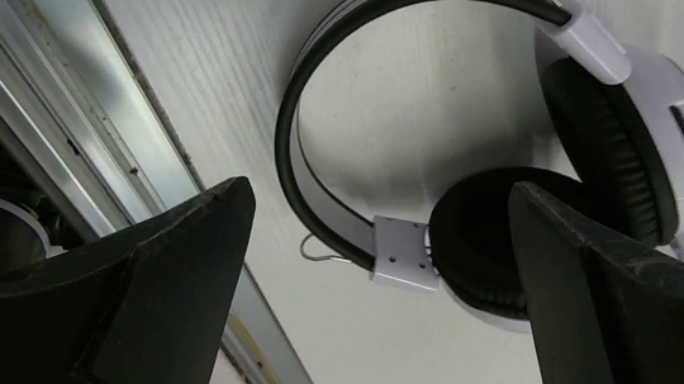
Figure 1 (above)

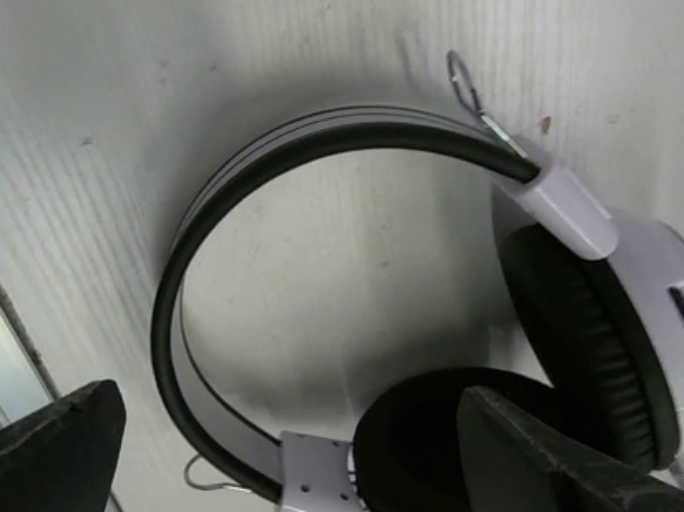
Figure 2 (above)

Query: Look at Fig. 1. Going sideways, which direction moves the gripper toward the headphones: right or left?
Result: right
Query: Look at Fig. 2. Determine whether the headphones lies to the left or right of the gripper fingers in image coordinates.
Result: right
